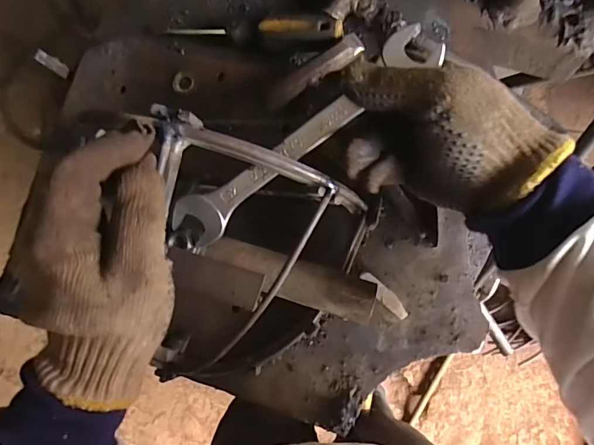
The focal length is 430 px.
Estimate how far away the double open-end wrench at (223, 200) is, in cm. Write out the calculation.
Edge pixels: (180, 235), (432, 39)
Real span parallel to the image plane ≈ 21.8 cm
Span in pixels = √((432 - 180)² + (235 - 39)²) = 319 px
Distance = focal length · real span / span in pixels = 430 · 21.8 / 319 = 29.4 cm
